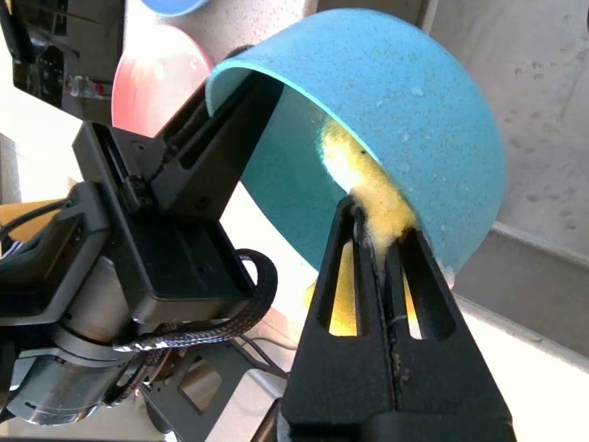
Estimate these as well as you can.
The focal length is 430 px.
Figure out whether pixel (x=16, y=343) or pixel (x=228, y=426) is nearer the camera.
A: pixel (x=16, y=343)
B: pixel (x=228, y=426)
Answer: A
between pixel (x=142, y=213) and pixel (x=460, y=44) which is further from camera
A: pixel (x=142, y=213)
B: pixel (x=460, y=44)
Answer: B
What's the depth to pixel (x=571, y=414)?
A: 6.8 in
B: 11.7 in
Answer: B
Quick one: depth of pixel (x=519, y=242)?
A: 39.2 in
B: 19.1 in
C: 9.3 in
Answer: B
